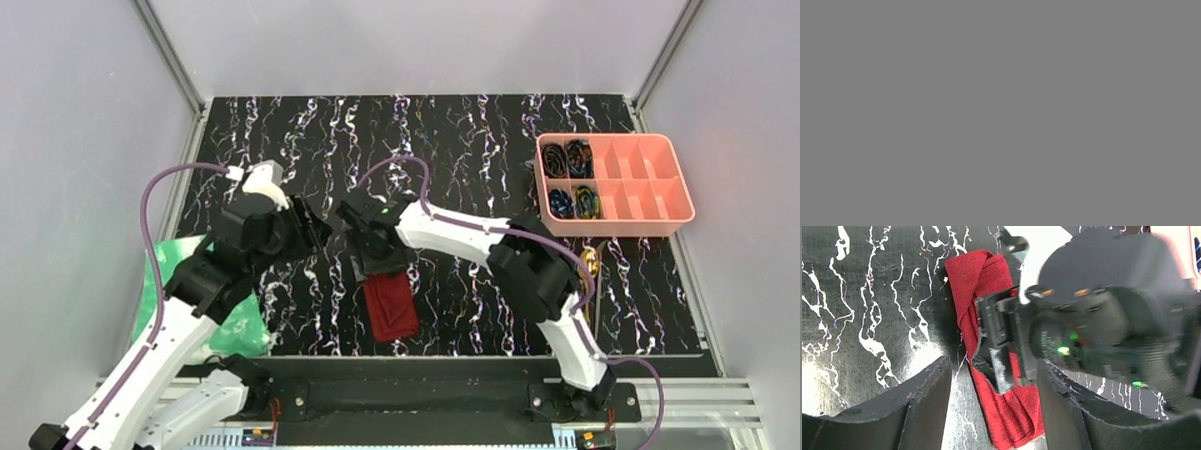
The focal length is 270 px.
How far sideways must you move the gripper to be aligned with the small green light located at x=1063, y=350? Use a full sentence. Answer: To line the gripper up with the small green light located at x=1063, y=350, it needs to move 2.1 inches right.
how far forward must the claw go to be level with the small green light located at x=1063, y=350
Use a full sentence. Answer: In the gripper's forward direction, the gap from the tips to the small green light located at x=1063, y=350 measures 1.9 inches.
